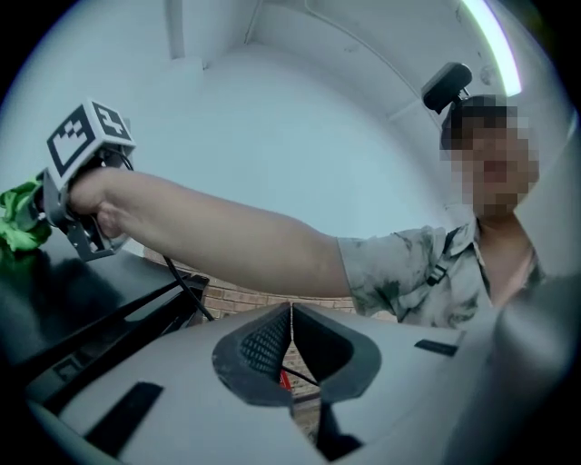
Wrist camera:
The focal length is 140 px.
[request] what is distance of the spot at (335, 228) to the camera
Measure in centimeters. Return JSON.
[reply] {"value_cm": 73.6}
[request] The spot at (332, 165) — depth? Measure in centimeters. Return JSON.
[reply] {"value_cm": 75.9}
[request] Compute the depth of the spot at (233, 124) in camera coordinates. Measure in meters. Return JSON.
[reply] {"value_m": 0.563}
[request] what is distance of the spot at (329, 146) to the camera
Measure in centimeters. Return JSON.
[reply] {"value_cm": 76.6}
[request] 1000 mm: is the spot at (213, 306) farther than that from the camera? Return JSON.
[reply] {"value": false}
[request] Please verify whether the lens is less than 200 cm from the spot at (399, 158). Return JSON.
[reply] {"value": true}
